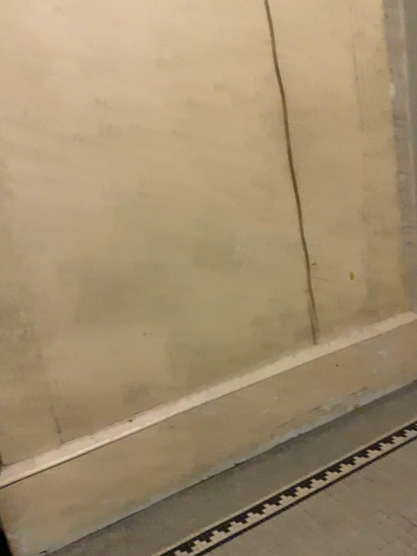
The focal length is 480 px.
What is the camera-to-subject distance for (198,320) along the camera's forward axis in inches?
83.7

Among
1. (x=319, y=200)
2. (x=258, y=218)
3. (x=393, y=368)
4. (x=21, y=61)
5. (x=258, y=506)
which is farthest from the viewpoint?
(x=393, y=368)

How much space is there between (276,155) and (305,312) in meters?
0.79

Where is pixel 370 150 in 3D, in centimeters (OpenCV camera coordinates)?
(83, -65, 243)

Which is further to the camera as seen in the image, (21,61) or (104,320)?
(104,320)

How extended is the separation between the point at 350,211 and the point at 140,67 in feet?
4.11

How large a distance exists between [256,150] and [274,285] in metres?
0.63

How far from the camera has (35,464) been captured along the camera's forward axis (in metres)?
1.84

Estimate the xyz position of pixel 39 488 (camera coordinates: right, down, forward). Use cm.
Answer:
(-65, 81, 185)

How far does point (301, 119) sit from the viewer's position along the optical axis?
7.26ft

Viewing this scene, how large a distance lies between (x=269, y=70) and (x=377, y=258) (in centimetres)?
114

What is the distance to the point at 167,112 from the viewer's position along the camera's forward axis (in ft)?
6.28

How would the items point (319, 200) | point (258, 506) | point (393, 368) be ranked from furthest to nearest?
point (393, 368) > point (319, 200) > point (258, 506)

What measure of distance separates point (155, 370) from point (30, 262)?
0.70 metres

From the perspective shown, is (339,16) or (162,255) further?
(339,16)

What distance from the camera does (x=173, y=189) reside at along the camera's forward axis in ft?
6.49

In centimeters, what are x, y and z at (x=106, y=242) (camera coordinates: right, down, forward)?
(-40, -14, 188)

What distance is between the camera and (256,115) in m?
2.10

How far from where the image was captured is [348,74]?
7.51ft

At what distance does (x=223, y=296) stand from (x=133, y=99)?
3.01ft

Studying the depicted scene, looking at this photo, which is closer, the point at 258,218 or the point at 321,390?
the point at 258,218

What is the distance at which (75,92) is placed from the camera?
1738 millimetres

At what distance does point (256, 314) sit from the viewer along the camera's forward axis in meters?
2.27
